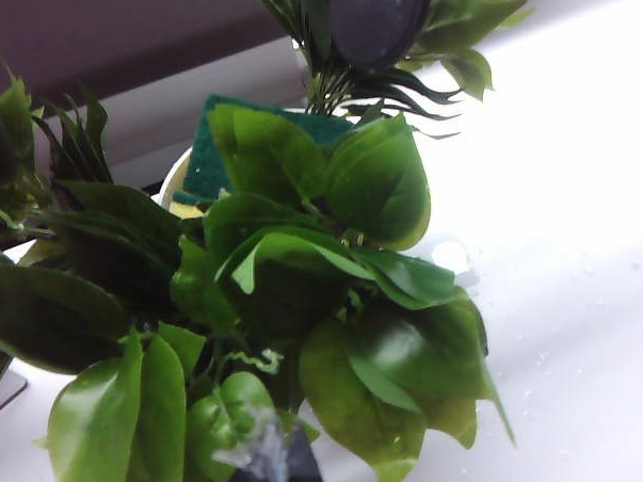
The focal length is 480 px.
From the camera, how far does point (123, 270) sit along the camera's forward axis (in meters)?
0.187

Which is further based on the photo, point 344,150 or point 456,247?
point 456,247

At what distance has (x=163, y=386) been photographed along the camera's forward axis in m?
0.160

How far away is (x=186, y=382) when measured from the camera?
0.541ft

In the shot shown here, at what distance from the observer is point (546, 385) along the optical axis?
364mm

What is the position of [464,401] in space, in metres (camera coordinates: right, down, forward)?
(0.056, 0.063, 0.189)

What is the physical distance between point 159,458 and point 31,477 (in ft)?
0.979

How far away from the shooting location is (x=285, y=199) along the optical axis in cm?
18.6

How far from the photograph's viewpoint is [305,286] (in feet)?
0.587

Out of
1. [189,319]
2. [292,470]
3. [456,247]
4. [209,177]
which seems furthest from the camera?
[456,247]

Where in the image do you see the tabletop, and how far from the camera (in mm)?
(577, 307), 394 mm

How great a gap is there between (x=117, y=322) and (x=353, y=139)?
4.48 inches

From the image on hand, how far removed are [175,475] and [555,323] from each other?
0.335m

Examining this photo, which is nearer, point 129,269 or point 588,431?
point 129,269

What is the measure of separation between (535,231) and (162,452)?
38.1cm

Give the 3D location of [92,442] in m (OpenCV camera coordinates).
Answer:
(-0.073, 0.064, 0.156)

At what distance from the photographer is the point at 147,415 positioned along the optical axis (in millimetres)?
158

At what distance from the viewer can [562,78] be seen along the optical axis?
1.756ft
